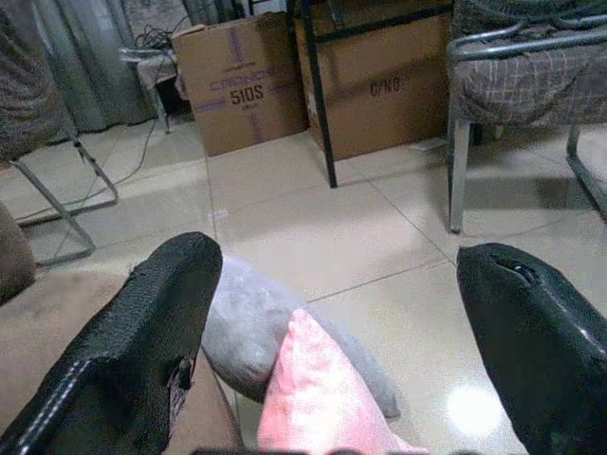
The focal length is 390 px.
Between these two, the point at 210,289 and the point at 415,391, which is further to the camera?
the point at 415,391

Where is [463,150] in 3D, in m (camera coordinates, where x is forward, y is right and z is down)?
(0.883, 0.357, -0.178)

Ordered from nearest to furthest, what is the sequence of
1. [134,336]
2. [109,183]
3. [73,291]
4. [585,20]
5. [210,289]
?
[134,336] → [210,289] → [73,291] → [585,20] → [109,183]

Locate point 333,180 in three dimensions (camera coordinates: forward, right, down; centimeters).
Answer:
(133.5, 8.9, -16.3)

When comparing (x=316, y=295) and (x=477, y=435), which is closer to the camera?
(x=477, y=435)

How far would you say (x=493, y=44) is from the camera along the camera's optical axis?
0.897m

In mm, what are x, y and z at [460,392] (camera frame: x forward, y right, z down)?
(657, 261, 282)

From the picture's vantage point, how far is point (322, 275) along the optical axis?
970 millimetres

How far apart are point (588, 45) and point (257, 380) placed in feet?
2.813

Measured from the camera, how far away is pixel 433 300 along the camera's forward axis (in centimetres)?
84.1

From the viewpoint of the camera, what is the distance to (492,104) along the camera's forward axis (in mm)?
774

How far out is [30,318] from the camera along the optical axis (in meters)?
0.403

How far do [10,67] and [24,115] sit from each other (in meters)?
0.125

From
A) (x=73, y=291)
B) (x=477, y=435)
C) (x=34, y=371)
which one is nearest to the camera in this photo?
(x=34, y=371)

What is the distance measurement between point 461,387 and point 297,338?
0.411 m

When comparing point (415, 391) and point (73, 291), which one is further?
point (415, 391)

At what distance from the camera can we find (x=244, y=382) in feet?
1.306

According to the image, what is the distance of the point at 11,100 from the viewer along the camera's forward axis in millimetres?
1050

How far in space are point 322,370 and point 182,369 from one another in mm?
320

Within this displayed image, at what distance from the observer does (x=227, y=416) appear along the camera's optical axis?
352 millimetres

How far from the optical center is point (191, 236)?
0.097 metres

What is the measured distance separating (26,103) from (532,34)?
1372mm

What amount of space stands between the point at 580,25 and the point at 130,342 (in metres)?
1.195
